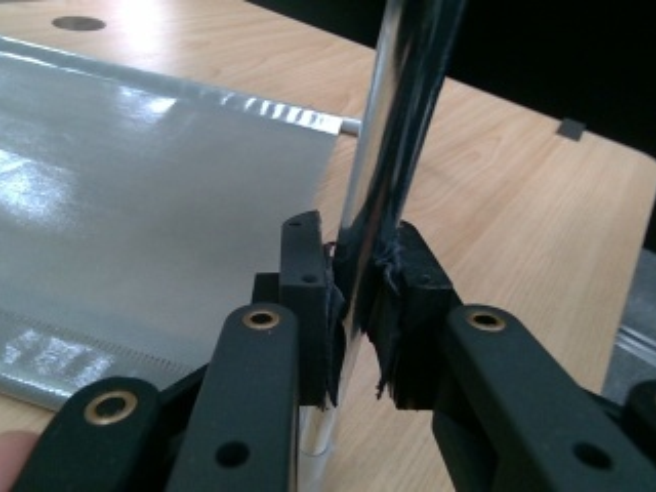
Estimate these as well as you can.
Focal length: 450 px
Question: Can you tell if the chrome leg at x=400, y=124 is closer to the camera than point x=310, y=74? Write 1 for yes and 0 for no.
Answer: 1

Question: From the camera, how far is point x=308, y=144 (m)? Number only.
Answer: 0.312

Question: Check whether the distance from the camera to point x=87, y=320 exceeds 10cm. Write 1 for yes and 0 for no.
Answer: 1

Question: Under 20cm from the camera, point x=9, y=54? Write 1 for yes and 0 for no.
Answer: 0

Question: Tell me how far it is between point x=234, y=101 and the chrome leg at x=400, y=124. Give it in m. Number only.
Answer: 0.294

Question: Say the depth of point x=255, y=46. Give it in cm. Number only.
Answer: 45.7

